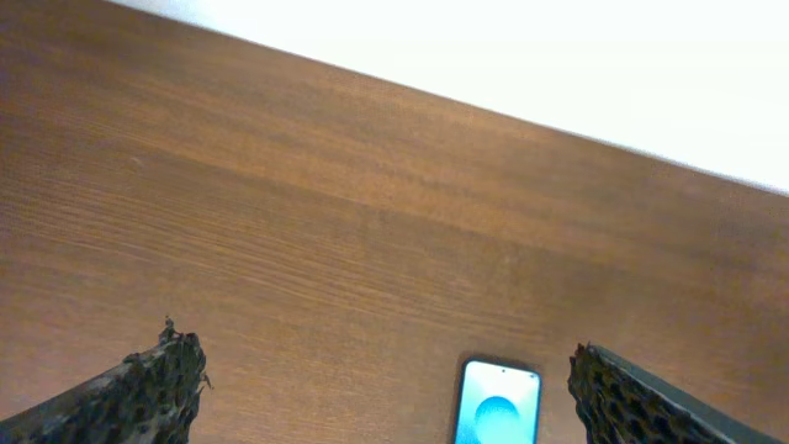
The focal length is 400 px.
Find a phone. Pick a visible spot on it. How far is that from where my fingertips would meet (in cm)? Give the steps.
Where the fingertips would meet: at (391, 364), depth ≈ 9.5 cm
Phone: at (497, 413), depth ≈ 36.4 cm
Forward = object depth − fingertip depth = 36.4 − 9.5 = 26.9 cm
Right of the fingertips ≈ 9.4 cm
Down from the fingertips ≈ 14.1 cm
Distance = √(forward² + right² + down²) = √(26.9² + 9.4² + 14.1²) = 31.8 cm
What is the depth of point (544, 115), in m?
0.454
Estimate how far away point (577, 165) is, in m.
0.462
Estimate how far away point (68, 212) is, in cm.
36.4
